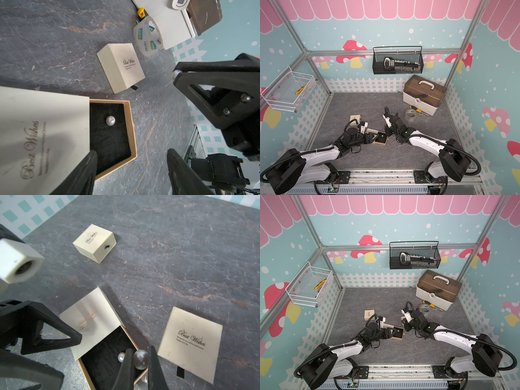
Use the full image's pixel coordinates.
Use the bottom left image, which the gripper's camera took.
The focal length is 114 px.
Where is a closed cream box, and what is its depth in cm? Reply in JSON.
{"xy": [94, 243], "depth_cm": 28.9}
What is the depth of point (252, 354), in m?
0.187
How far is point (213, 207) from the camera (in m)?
0.337
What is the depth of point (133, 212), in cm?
37.7
